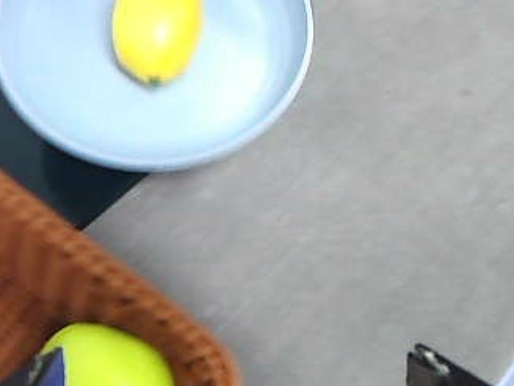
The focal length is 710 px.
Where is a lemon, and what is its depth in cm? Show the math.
Pixel: (159, 2)
Edge pixels: (112, 23), (201, 23)
Apparent size = 201 − 112 = 89 px
True size ≈ 6.0 cm
Depth = focal length × true size ÷ apparent size = 710 × 6.0 ÷ 89 = 47.9 cm
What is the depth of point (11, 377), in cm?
11.6
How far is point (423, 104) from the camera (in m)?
0.503
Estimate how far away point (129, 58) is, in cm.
47.4
